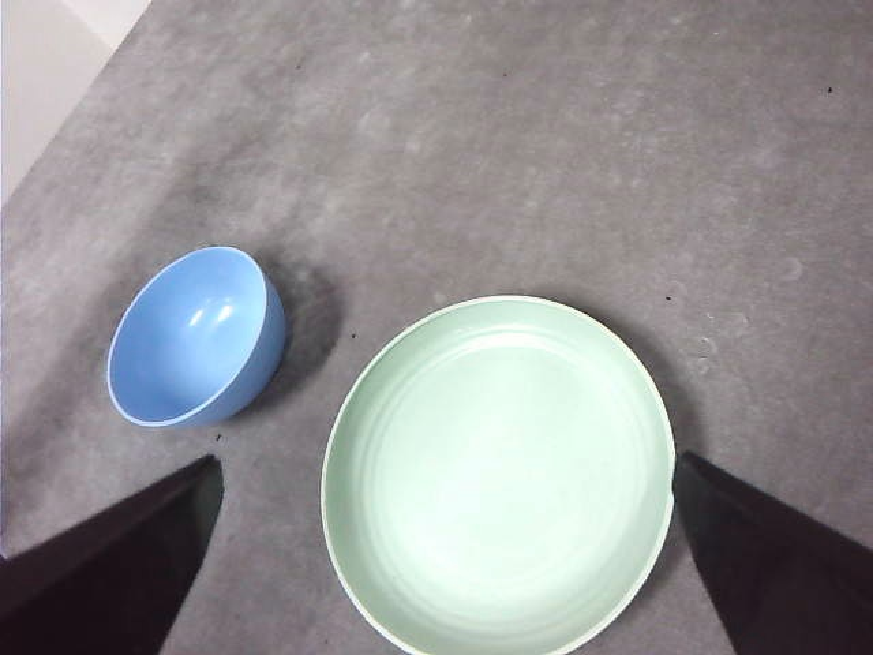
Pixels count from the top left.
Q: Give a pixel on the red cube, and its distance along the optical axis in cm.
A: I can't spot any red cube.
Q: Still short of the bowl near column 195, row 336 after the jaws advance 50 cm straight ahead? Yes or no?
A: no
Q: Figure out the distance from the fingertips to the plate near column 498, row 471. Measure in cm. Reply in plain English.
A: It measures 23.1 cm.
